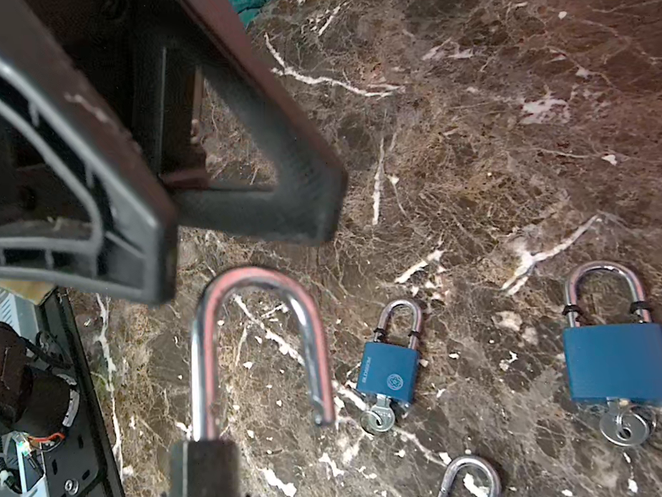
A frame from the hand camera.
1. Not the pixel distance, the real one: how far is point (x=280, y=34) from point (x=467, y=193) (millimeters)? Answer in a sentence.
I get 332 millimeters.
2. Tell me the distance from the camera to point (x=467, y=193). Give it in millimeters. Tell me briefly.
Estimated at 413 millimeters.
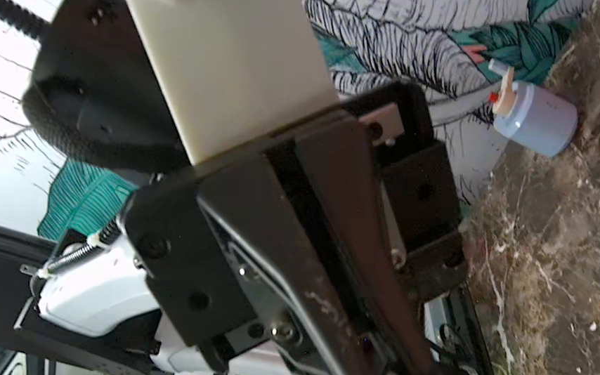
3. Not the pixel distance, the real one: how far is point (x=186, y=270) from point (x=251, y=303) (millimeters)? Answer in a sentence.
I get 21 millimeters.
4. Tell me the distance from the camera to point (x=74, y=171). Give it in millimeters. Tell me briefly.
Estimated at 771 millimeters.
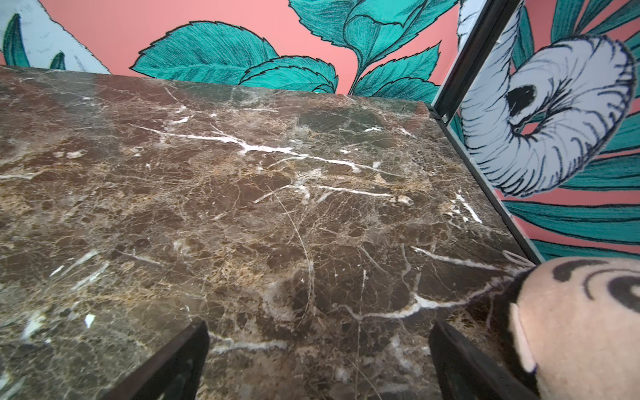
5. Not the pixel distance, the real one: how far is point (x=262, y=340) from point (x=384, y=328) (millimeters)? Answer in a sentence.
I get 87 millimeters.
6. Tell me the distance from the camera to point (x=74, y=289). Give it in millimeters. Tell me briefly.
Estimated at 156 millimeters.
